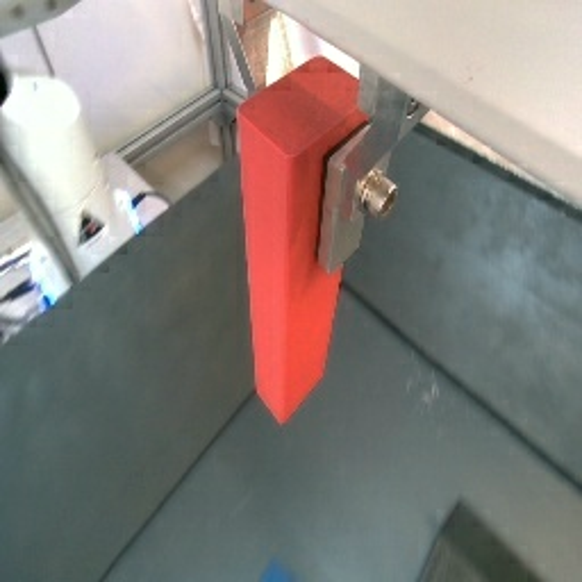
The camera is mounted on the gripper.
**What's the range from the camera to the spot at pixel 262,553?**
The depth is 0.392 m.

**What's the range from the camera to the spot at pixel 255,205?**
The depth is 0.139 m.

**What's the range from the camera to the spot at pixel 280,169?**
The depth is 0.118 m.

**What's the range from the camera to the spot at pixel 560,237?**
The depth is 0.429 m.

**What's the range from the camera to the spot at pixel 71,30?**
The depth is 0.685 m.

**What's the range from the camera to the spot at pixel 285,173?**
The depth is 0.117 m.

